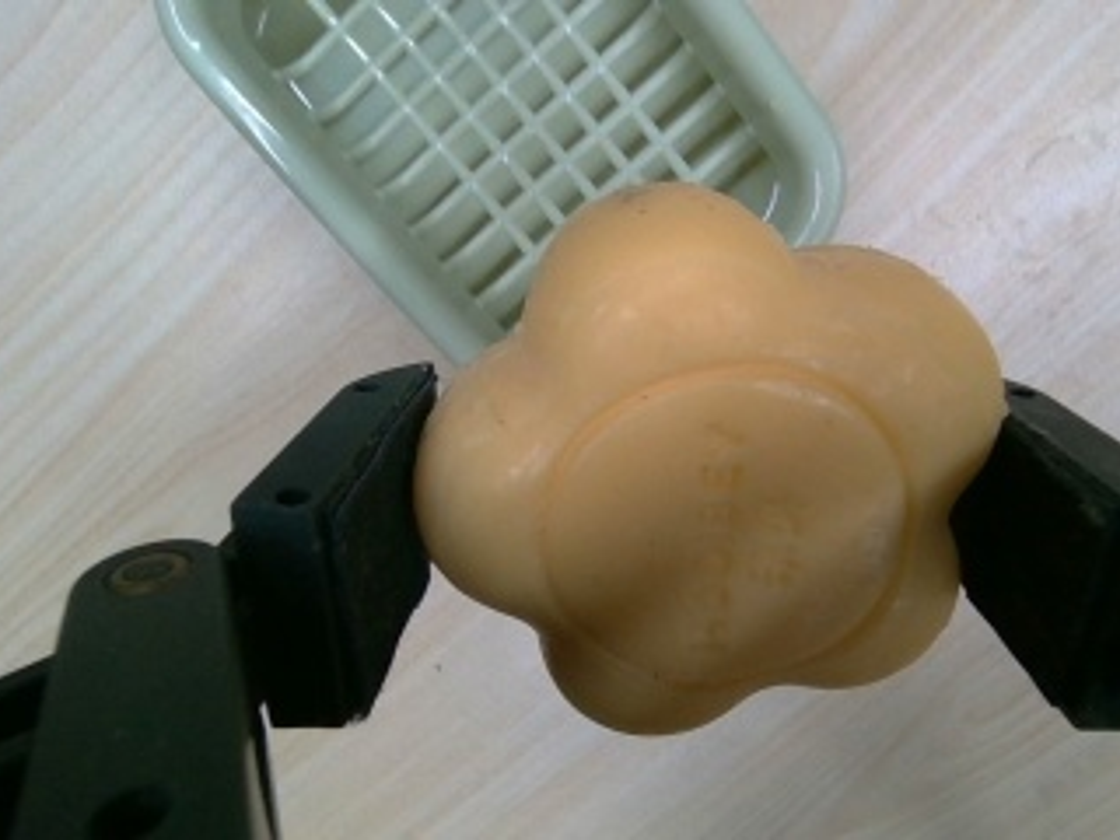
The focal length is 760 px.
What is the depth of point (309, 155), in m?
0.142
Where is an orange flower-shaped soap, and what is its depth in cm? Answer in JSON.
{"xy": [705, 481], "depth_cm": 7.5}
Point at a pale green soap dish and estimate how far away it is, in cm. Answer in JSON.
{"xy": [768, 134], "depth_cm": 15.8}
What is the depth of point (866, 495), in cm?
7.8
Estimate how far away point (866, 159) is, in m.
0.174
